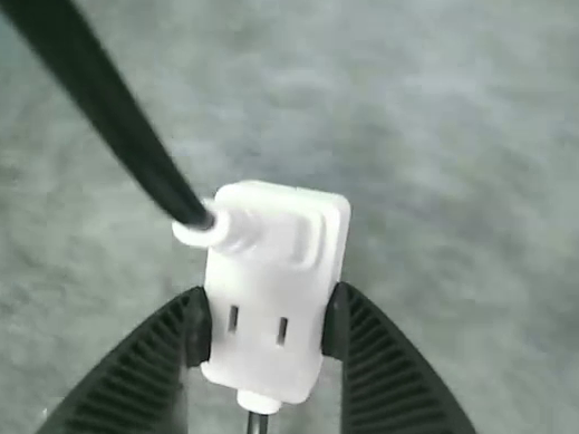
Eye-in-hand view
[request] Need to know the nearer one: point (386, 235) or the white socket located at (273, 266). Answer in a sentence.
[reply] The white socket located at (273, 266) is nearer.
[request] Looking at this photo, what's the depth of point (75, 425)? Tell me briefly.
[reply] Roughly 8.1 centimeters.
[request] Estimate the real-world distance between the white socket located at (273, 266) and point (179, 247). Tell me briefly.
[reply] About 3.8 centimeters.
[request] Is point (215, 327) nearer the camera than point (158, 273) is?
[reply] Yes
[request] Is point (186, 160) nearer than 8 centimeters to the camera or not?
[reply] No
